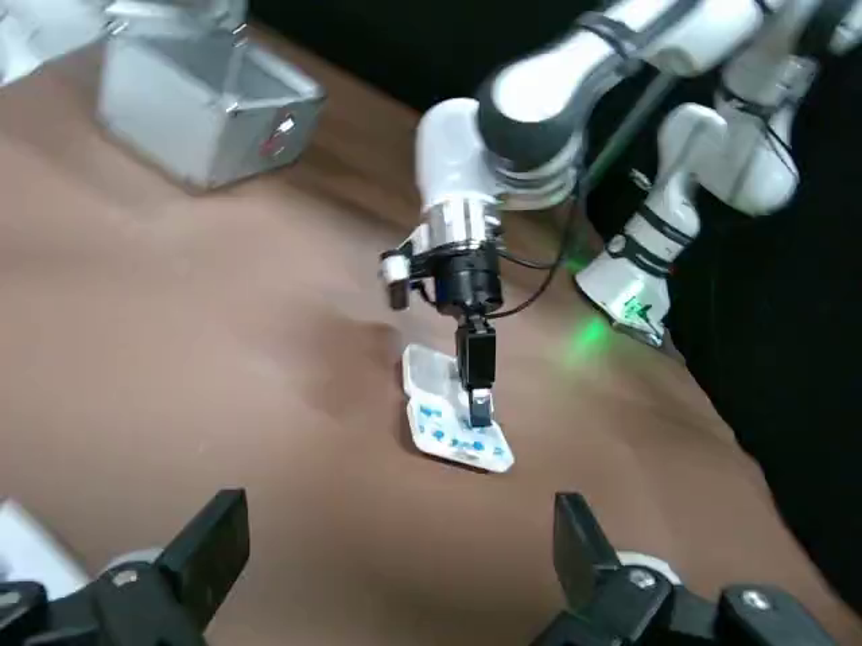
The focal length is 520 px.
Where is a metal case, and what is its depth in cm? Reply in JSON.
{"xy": [210, 106], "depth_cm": 58.0}
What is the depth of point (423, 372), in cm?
57.4
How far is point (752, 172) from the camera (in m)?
0.844
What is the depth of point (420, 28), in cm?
135.7
